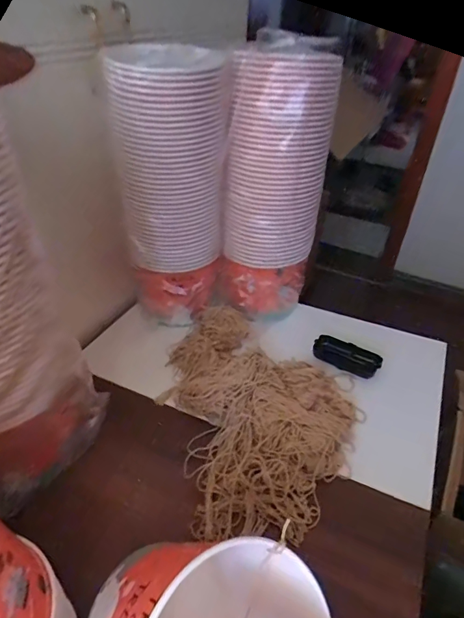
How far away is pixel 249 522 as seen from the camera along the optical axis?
474mm

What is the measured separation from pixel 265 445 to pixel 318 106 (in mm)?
484

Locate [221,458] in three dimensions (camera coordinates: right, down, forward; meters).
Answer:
(-0.013, 0.189, 0.525)

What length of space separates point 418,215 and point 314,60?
9.77 inches

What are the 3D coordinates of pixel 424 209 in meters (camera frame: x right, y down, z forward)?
(0.250, -0.130, 0.541)

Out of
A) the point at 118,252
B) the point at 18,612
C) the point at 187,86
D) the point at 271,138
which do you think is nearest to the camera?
the point at 18,612

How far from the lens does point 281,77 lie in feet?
1.799

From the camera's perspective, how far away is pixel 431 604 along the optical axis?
1.445 feet

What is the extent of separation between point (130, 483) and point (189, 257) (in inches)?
13.70

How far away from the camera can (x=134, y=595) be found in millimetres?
298

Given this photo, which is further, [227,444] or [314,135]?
[314,135]

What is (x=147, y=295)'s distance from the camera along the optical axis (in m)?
0.706

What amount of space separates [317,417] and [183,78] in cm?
45.6

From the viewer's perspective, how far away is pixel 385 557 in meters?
0.472

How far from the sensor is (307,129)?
0.608 m

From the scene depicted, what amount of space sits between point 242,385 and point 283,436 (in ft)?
0.327

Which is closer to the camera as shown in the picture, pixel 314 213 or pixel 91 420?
pixel 91 420

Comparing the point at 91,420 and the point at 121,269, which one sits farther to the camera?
the point at 121,269

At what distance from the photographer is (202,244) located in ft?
2.212

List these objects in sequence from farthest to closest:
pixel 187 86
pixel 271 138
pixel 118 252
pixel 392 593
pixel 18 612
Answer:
pixel 118 252 → pixel 271 138 → pixel 187 86 → pixel 392 593 → pixel 18 612

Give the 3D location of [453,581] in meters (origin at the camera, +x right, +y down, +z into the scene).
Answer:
(0.241, 0.298, 0.453)

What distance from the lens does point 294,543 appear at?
18.48 inches

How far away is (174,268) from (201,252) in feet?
0.169
